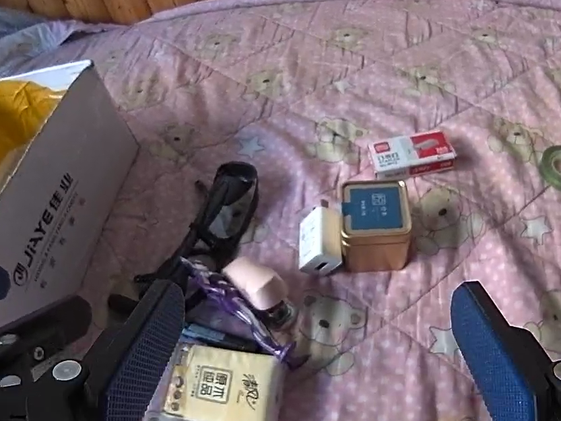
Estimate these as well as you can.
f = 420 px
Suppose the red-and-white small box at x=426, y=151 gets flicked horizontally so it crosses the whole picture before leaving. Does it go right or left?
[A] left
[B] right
A
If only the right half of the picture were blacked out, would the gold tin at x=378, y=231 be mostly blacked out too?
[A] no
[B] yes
B
